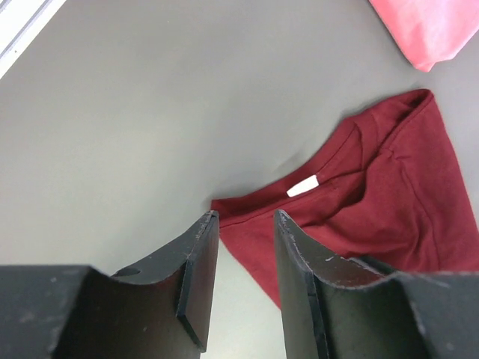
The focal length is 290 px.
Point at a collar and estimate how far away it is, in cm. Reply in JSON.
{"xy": [243, 217], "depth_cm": 29.8}
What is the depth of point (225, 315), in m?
0.325
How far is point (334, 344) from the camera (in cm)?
5.5
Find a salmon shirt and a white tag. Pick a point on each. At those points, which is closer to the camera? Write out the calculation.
Salmon shirt: at (434, 31), depth: about 24.9 cm
White tag: at (303, 186), depth: about 29.9 cm
Compare the depths: 24.9 < 29.9
Closer: salmon shirt
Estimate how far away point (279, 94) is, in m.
0.278
